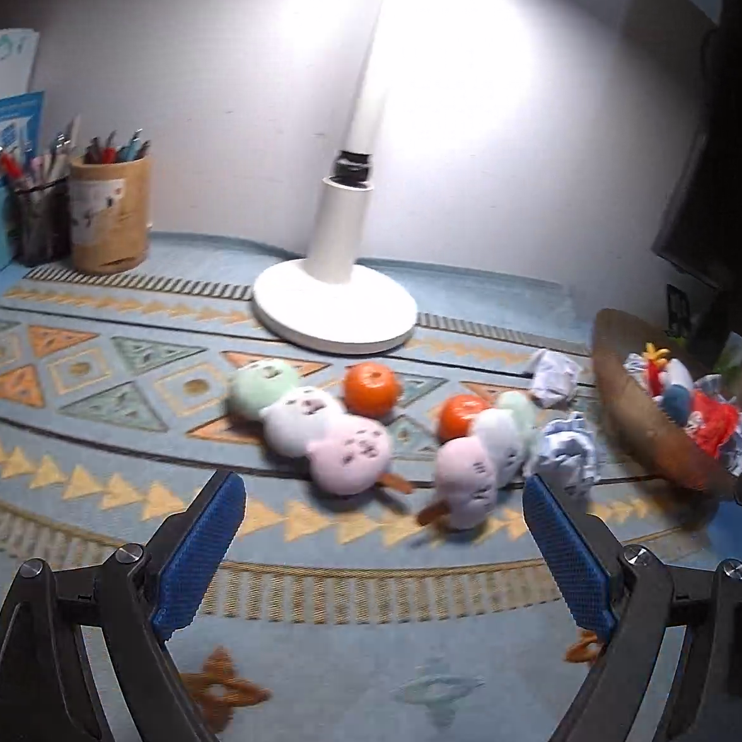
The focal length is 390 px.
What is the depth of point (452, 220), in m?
0.434
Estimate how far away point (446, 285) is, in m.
0.472
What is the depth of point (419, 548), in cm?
19.9
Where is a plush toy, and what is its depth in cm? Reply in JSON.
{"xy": [298, 418], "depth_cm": 21.6}
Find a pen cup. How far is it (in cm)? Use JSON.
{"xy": [109, 195], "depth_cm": 28.2}
